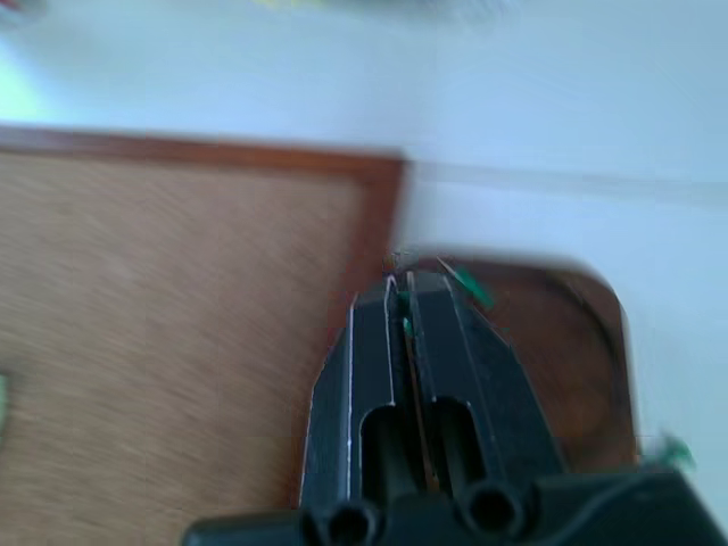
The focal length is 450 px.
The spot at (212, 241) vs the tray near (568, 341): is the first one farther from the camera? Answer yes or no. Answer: yes
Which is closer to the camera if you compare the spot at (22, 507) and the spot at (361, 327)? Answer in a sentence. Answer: The spot at (361, 327) is the nearer one.
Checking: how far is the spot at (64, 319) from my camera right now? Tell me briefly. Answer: Maybe 17.3 cm.
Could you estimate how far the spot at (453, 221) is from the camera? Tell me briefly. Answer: Roughly 19.4 cm from the viewpoint.
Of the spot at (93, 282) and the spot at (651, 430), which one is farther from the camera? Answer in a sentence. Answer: The spot at (93, 282) sits farther back.
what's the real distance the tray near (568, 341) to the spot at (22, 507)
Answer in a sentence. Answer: I'd say 18.9 cm.
